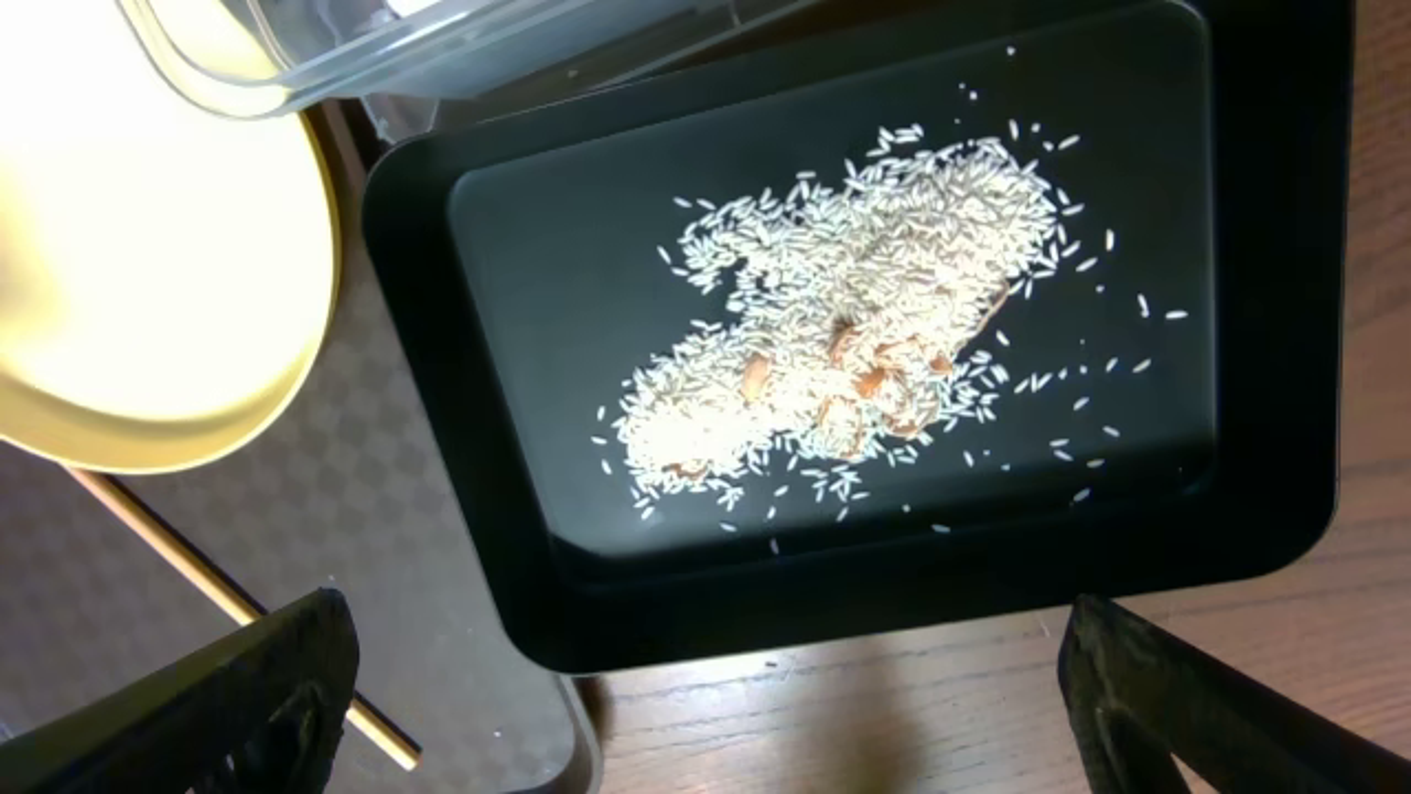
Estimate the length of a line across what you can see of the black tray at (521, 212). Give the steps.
Physical span ≈ 27.9 cm
Edge pixels: (422, 391), (1342, 254)
Span in pixels = √((1342 - 422)² + (391 - 254)²) = 930 px
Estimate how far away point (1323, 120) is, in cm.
19.6
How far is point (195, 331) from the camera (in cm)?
26.7
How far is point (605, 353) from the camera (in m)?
0.26
